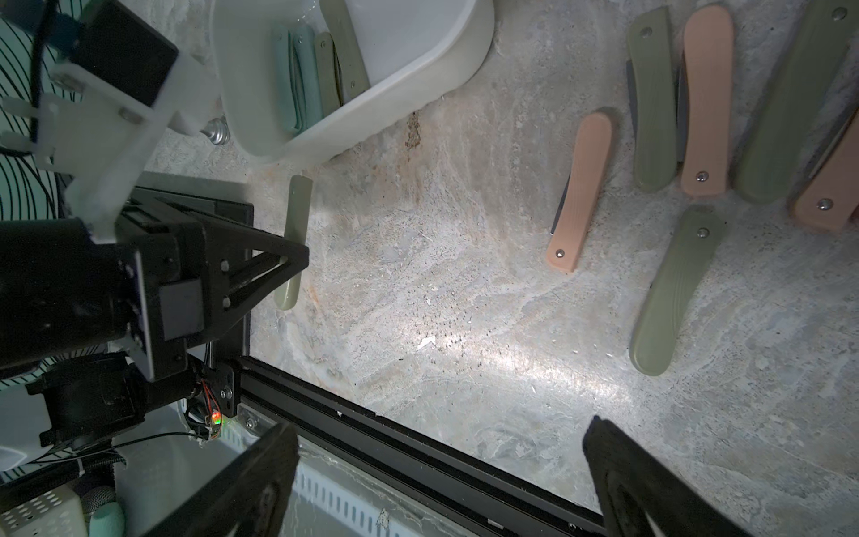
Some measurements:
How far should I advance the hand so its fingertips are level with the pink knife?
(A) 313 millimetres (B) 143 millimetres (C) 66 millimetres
(B) 143 millimetres

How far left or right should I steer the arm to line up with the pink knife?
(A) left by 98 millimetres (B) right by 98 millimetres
(B) right by 98 millimetres

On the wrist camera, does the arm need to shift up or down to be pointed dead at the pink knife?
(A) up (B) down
(A) up

